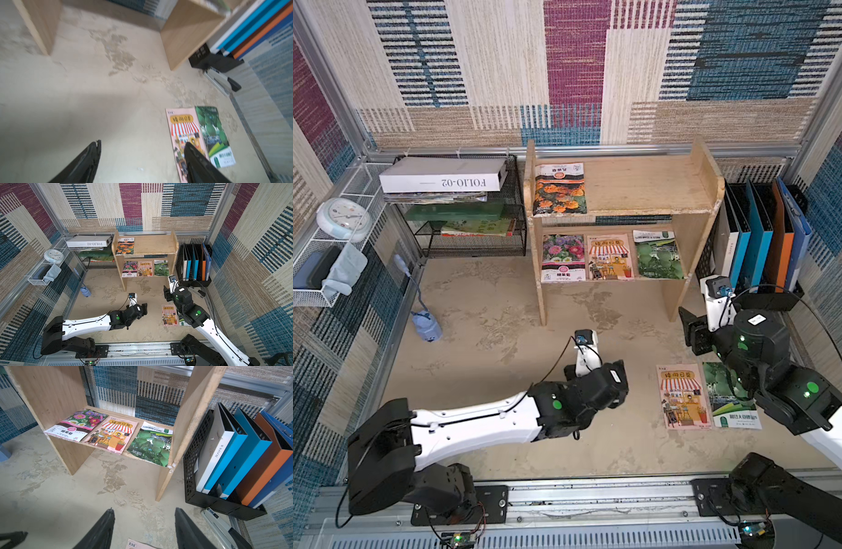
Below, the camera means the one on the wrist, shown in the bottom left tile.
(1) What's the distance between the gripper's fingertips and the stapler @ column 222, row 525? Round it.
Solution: about 0.42 m
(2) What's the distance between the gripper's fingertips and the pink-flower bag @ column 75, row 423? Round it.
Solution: about 0.37 m
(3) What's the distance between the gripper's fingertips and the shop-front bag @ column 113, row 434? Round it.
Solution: about 0.28 m
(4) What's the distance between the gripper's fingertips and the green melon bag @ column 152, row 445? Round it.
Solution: about 0.24 m
